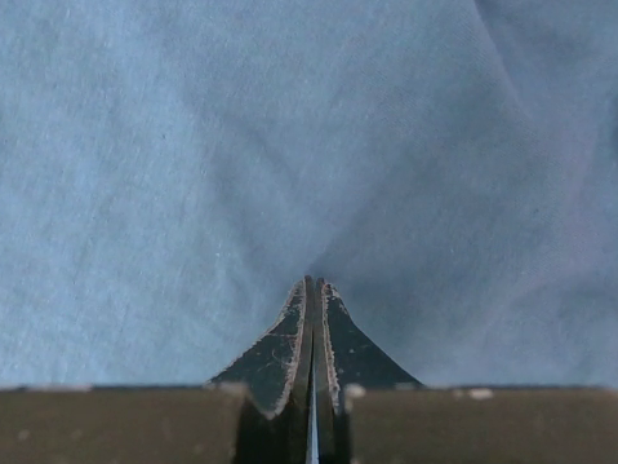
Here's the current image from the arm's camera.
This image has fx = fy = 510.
[request] The spot at pixel x=29, y=166 — depth? Measure in cm.
[reply] 13.6cm
[request] The spot at pixel x=369, y=166 — depth? Measure in cm.
[reply] 14.8cm
[request] The spot at pixel x=19, y=110 — depth? Measure in cm.
[reply] 13.2cm
[request] The spot at pixel x=93, y=381 — depth? Measure in cm.
[reply] 15.6cm
